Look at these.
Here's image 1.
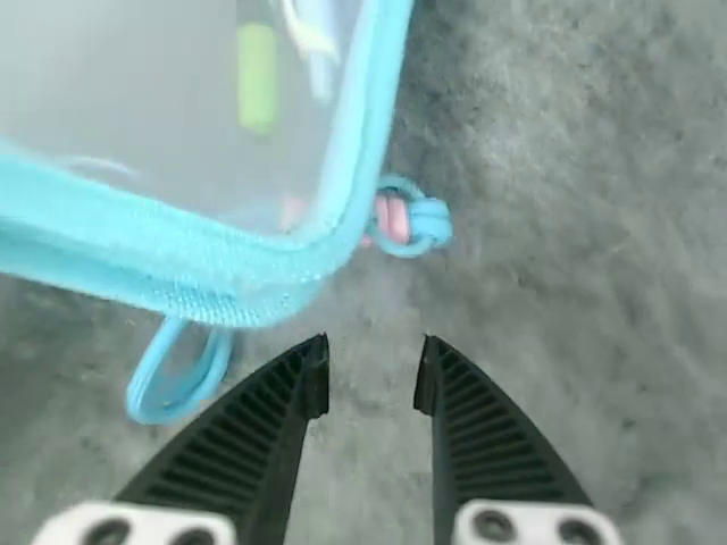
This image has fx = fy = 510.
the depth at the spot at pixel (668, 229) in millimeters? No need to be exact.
189 mm

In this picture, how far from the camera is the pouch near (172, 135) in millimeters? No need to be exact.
172 mm

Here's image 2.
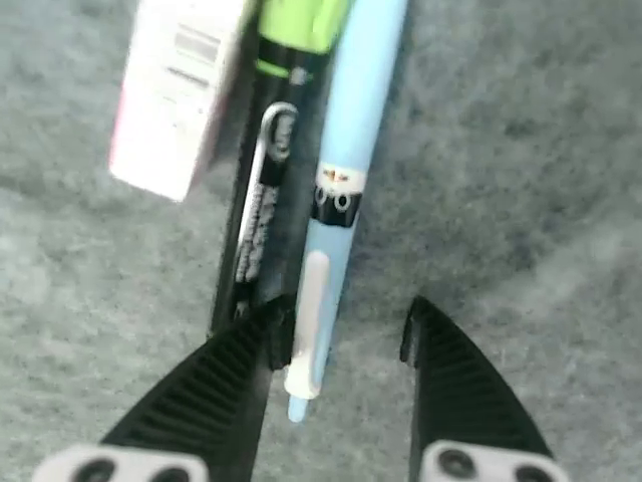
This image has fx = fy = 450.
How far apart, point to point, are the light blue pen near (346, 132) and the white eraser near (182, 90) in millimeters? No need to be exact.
32 mm

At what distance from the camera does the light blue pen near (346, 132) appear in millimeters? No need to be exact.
93 mm

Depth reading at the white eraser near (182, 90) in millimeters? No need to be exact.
84 mm

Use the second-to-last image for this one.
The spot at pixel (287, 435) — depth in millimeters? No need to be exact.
100 mm

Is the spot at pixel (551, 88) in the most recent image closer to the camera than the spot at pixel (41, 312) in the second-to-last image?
Yes

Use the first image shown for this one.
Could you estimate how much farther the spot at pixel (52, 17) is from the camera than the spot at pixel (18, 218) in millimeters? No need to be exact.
86 mm

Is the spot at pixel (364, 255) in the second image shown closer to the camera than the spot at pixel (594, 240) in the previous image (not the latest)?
Yes

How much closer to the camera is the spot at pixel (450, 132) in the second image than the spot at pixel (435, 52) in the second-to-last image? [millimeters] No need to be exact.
84 mm

